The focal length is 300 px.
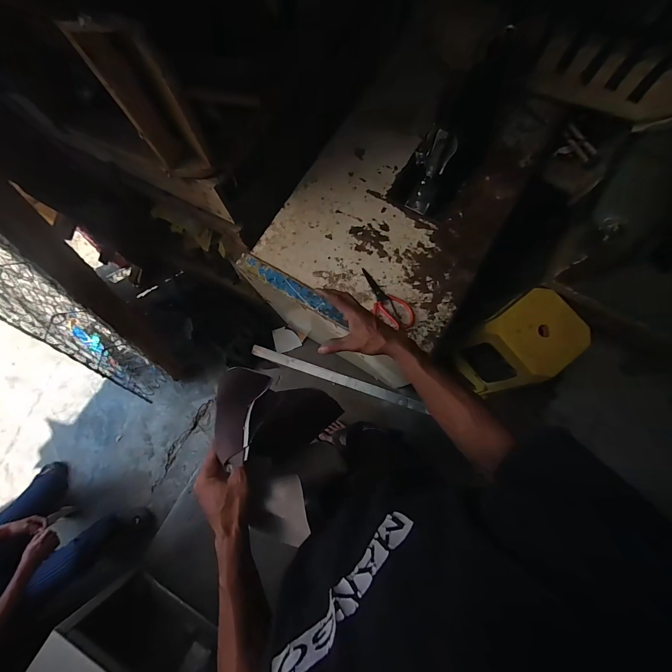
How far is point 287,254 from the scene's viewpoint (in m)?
0.844

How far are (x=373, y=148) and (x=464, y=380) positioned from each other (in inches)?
38.74

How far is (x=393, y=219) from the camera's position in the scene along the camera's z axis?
33.07 inches

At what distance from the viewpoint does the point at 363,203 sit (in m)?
0.863

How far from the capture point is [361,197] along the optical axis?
86.6 cm

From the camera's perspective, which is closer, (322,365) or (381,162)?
(381,162)

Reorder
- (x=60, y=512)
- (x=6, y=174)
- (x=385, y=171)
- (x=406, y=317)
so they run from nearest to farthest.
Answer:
(x=406, y=317) → (x=385, y=171) → (x=6, y=174) → (x=60, y=512)

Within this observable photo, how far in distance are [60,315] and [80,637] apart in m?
0.999

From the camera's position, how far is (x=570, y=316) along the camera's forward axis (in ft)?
3.217

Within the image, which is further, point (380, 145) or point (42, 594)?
point (42, 594)

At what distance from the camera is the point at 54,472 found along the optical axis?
1.383 meters

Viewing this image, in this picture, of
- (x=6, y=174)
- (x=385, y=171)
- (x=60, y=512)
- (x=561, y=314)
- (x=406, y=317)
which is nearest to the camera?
(x=406, y=317)

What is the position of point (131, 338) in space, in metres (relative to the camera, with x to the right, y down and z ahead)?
(-1.130, 0.011, 1.656)

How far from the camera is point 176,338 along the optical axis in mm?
1611

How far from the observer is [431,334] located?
0.764 m

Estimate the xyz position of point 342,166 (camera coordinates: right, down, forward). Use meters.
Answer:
(0.018, -0.498, 0.881)

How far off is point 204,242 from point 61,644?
1.353 metres

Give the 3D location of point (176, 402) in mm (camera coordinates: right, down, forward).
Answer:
(-813, 339, 1528)

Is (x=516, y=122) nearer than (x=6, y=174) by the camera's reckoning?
Yes

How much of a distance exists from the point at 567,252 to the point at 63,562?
2.127m

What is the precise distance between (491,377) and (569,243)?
550 millimetres

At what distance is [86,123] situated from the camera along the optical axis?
0.748m

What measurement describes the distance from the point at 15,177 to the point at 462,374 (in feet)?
6.319
